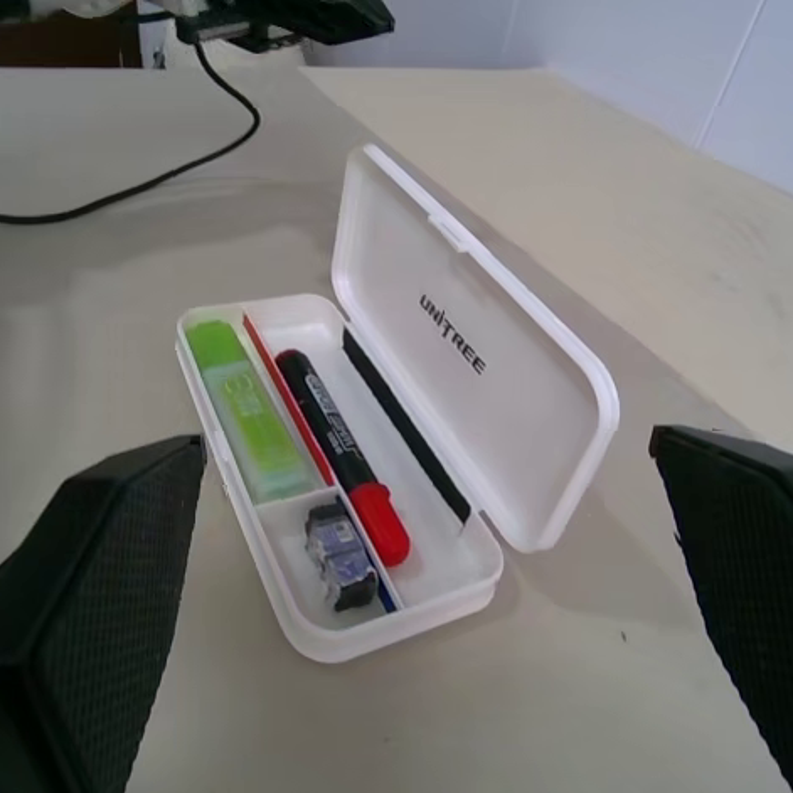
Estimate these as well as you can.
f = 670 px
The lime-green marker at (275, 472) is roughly 2.3 cm across.
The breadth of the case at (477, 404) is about 13.9 cm.
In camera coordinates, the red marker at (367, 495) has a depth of 26.3 cm.
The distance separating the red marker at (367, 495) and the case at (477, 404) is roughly 5.7 cm.
